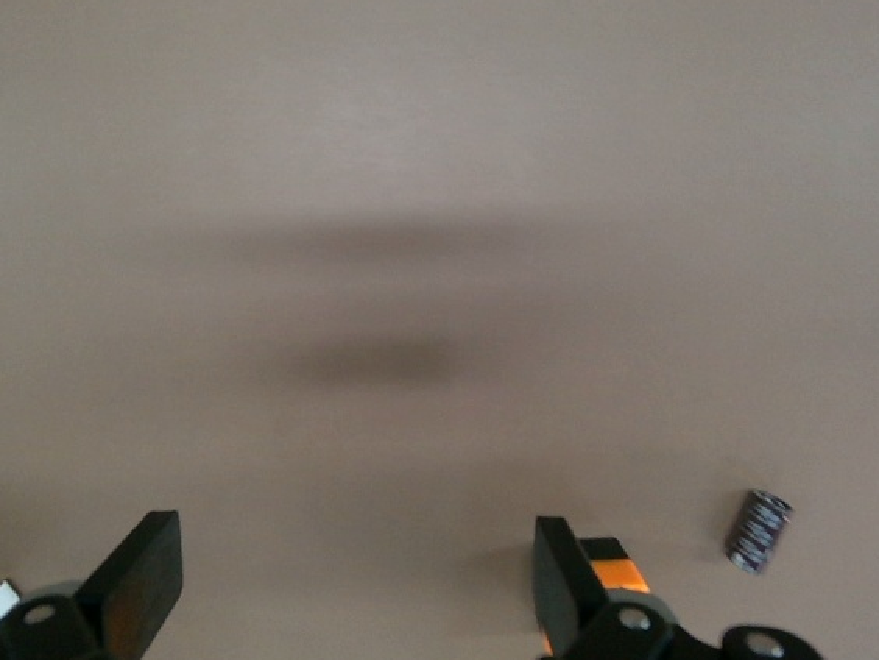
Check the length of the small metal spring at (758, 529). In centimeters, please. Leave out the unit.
6.6
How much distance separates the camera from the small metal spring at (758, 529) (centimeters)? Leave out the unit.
48.7
